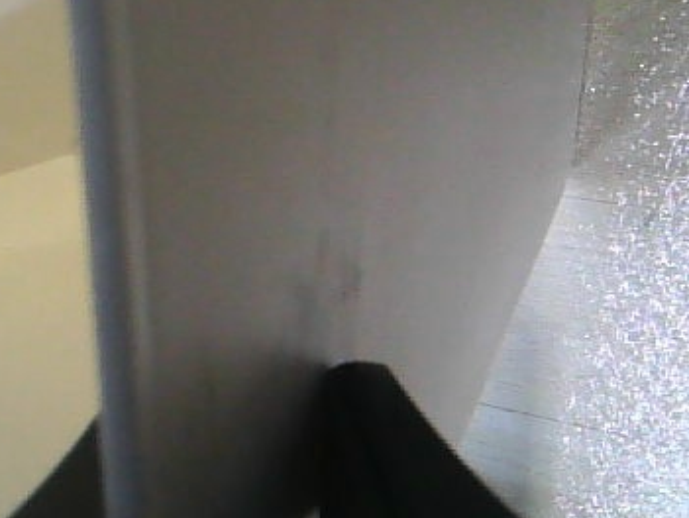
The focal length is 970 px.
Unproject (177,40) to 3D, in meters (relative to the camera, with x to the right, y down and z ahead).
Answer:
(-0.013, -0.017, 0.072)

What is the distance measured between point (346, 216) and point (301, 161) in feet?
0.051

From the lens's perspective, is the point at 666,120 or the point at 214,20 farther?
the point at 666,120

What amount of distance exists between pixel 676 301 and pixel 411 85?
478mm

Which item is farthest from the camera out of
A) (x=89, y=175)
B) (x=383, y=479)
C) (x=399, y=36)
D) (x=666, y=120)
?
(x=666, y=120)

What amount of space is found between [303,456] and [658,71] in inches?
19.43

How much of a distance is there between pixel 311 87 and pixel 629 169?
49.7 cm

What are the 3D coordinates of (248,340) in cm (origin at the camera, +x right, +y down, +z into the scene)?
(-0.9, 0.8, 9.0)

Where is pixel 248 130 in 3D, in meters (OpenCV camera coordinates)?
(-0.008, -0.011, 0.084)

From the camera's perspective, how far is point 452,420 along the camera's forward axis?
19.0 centimetres

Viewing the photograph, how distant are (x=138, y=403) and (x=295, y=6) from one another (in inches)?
1.54

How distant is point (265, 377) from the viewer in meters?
0.094

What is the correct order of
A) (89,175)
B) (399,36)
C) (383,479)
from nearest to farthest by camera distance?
(89,175), (383,479), (399,36)

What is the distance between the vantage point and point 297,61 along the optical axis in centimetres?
9.1

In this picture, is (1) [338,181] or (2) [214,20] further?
(1) [338,181]

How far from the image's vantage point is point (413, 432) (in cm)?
9.9

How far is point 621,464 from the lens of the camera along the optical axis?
59.4cm

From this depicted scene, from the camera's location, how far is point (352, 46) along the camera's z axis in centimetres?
10.2

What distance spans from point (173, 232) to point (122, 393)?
13 millimetres

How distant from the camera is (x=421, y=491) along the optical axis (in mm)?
89

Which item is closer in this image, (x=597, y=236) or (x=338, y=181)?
(x=338, y=181)

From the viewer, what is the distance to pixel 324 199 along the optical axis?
0.334ft

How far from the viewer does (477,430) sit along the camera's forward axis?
619mm
